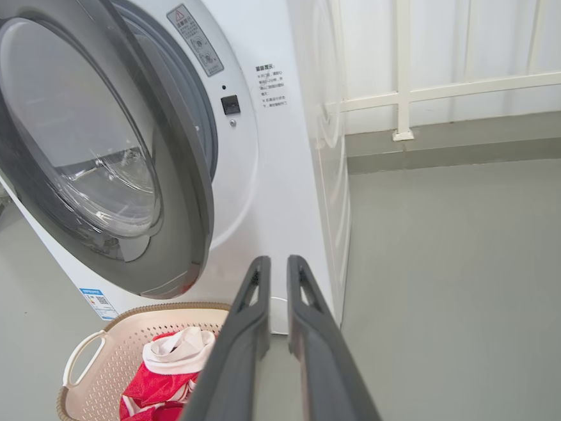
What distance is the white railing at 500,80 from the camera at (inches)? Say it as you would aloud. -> forty-two inches
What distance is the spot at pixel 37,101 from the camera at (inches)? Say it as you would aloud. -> eighteen inches
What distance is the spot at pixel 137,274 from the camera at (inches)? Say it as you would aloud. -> nineteen inches
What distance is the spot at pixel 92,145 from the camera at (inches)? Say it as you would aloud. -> nineteen inches
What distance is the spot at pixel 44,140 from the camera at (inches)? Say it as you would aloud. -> twenty inches
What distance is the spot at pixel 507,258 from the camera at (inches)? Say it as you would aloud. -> twenty-seven inches
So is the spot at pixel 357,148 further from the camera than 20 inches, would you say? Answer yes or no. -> yes
